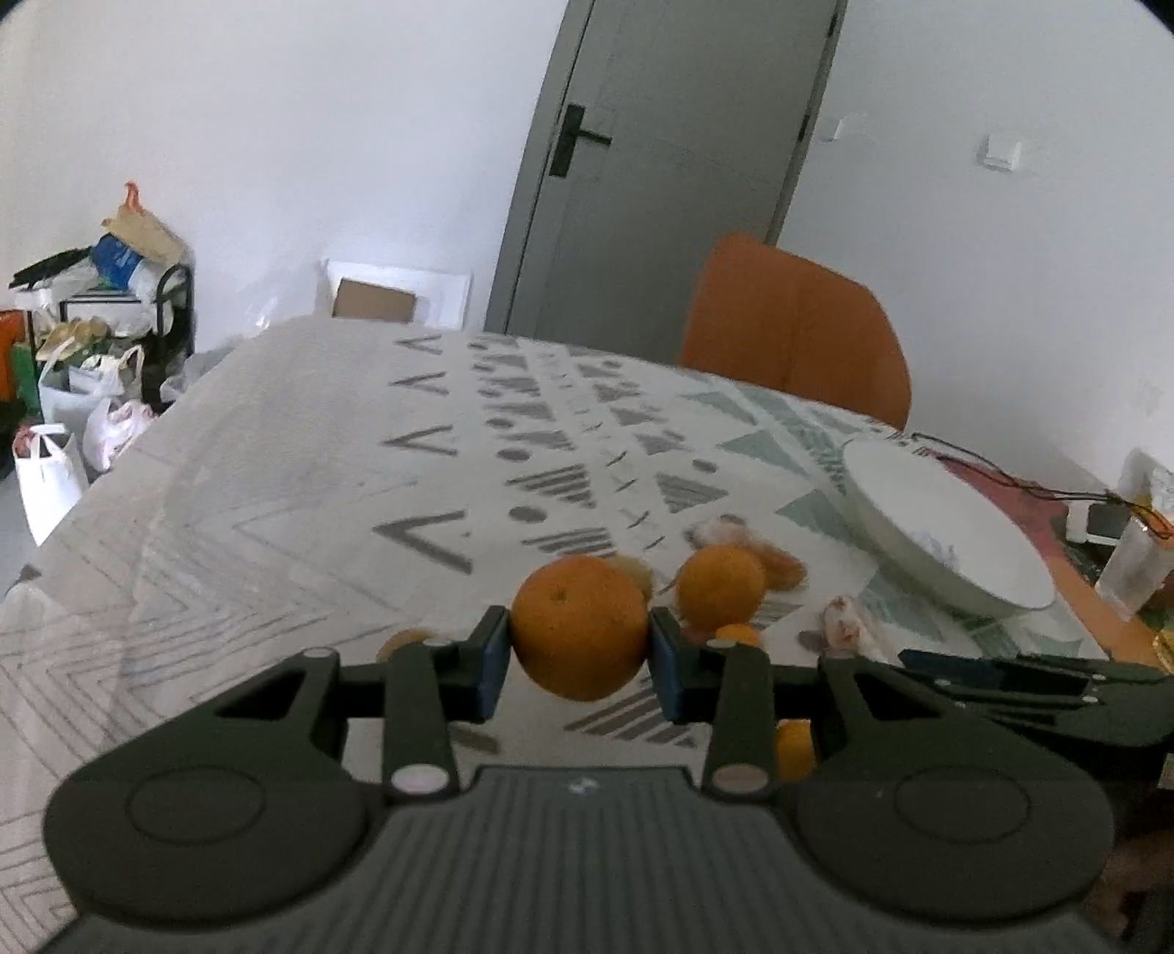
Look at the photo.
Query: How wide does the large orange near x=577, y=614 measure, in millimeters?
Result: About 35 mm.
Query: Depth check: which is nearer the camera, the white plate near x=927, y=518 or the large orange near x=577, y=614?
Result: The large orange.
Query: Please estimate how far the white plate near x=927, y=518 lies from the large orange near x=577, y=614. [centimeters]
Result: About 38.1 cm.
